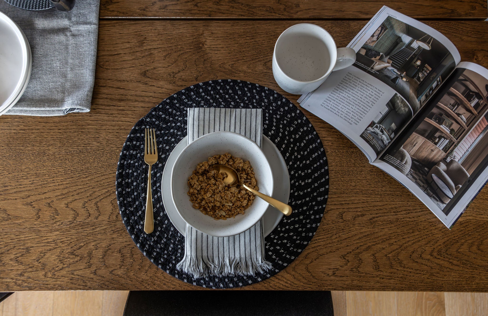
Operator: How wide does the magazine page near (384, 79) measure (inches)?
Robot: 7.2 in
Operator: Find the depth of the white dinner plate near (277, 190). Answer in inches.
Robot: 24.0 in
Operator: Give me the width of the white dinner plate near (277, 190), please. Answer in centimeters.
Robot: 23.2 cm
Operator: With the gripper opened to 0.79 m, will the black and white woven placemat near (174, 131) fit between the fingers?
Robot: yes
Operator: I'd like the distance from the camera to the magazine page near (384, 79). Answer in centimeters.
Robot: 65.1 cm
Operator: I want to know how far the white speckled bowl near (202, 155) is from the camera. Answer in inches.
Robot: 22.5 in
